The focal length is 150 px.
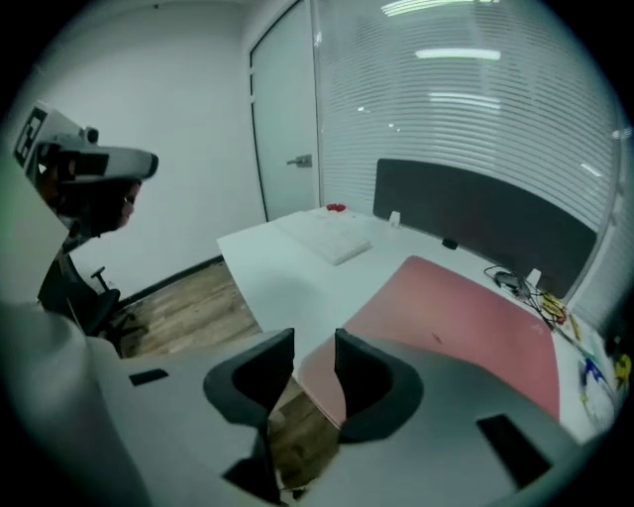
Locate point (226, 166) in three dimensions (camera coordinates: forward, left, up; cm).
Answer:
(121.1, 89.1, 86.5)

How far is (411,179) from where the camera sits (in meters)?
0.422

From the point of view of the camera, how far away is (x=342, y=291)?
0.897 ft

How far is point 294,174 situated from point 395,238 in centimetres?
81.1

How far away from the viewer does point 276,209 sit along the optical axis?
135.1 cm

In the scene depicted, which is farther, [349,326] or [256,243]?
[256,243]

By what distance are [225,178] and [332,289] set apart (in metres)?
1.585

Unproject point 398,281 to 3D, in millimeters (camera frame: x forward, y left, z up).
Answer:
(282, -167, -55)

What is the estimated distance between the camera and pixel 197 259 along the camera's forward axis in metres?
1.387

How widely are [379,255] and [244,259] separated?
35.9 centimetres

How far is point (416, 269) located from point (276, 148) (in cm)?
120.5

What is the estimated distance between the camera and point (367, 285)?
28.3 cm

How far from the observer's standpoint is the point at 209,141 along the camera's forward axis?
1.004 m

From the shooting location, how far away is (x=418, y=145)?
38.4cm

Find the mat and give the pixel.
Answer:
[466,317]

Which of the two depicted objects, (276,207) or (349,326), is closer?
(349,326)

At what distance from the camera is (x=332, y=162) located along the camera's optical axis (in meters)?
0.687

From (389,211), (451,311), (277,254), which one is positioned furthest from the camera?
(389,211)
